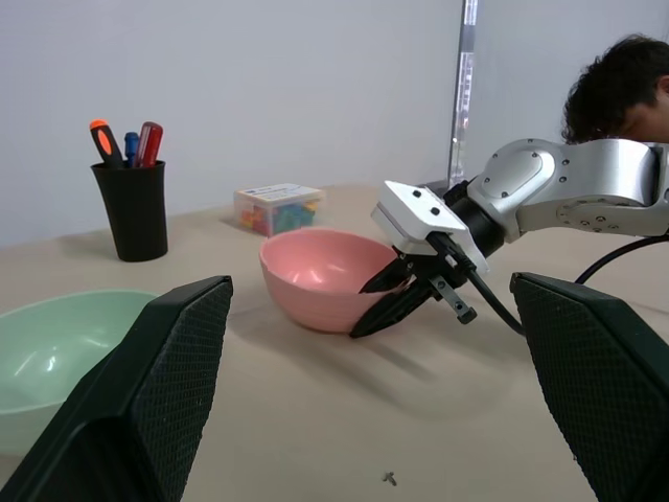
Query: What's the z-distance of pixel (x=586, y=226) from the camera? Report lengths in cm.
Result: Around 28.3 cm
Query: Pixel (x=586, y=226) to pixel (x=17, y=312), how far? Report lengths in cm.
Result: Around 38.9 cm
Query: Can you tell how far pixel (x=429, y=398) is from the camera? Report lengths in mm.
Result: Around 273 mm
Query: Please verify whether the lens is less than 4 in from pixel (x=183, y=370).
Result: Yes
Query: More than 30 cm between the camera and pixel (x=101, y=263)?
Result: Yes
